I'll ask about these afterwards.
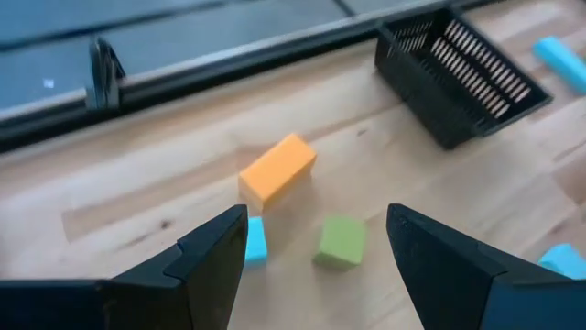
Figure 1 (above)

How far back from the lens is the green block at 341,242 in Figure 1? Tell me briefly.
Roughly 214 mm from the viewpoint.
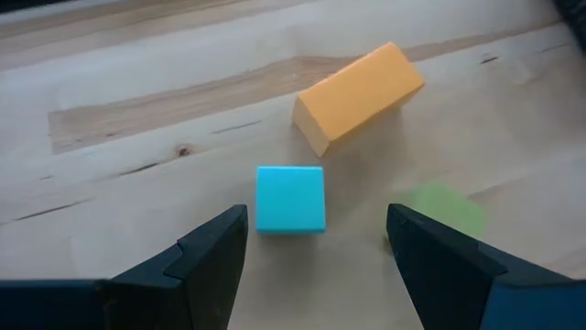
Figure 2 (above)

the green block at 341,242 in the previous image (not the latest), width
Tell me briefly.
Approximately 32 mm.
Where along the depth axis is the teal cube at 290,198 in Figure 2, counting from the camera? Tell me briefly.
Close to 132 mm.
